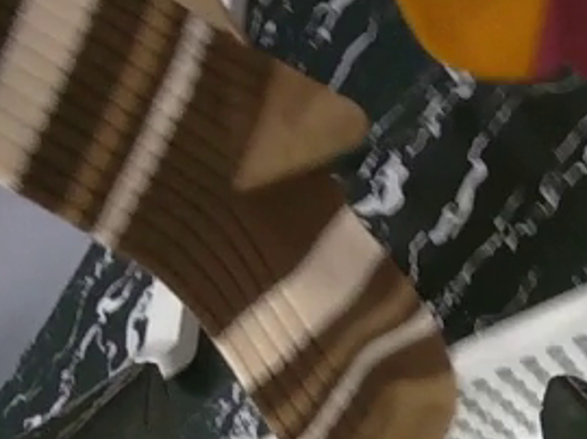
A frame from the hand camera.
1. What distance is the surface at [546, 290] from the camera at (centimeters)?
around 42.2 cm
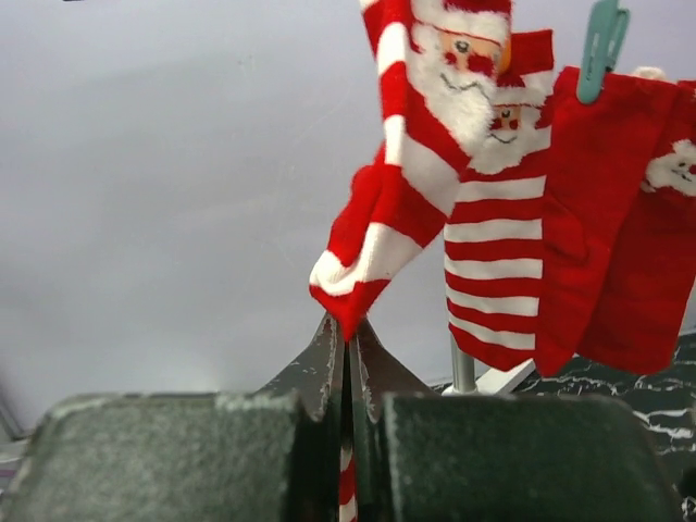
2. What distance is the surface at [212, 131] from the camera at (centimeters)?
around 47.5 cm
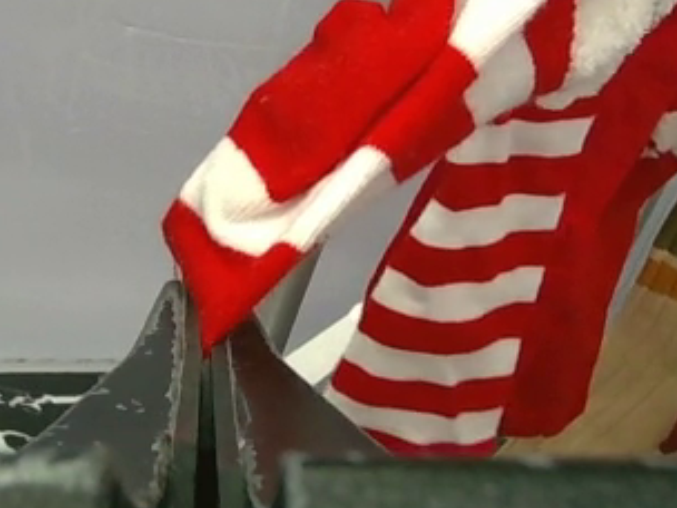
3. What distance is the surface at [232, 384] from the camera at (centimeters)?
around 9.7 cm
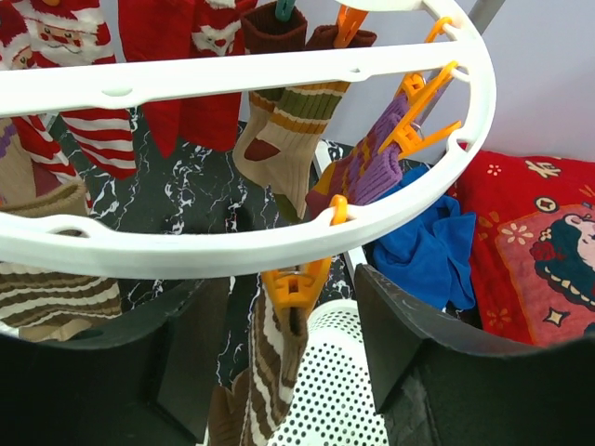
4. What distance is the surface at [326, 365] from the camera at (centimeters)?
around 54.3 cm
